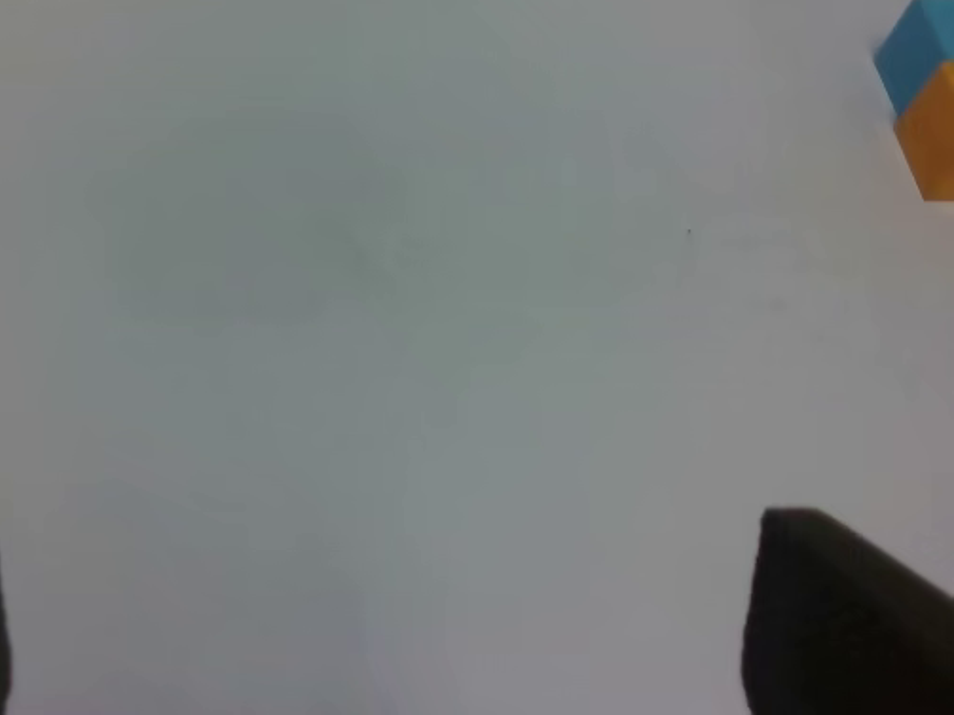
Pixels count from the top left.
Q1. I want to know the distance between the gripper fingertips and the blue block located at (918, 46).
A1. Roughly 433 millimeters.

